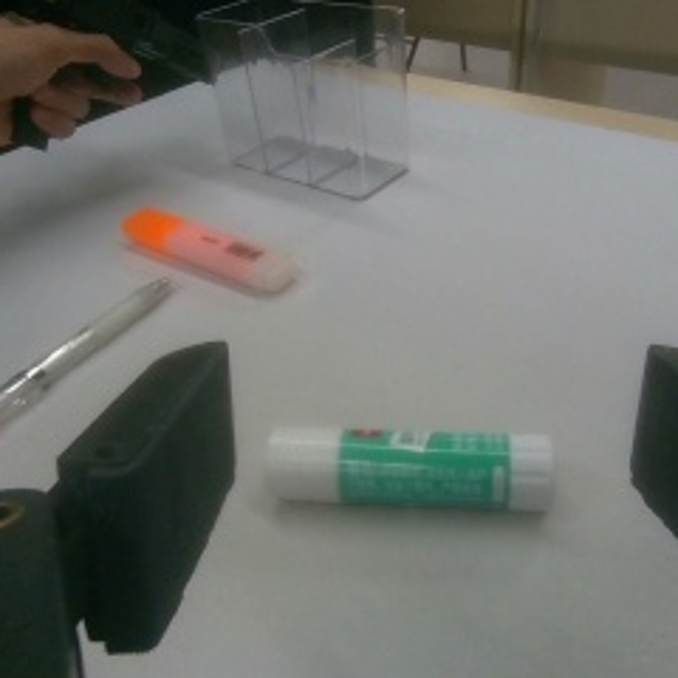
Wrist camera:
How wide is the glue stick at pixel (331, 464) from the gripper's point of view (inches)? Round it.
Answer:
About 1 in.
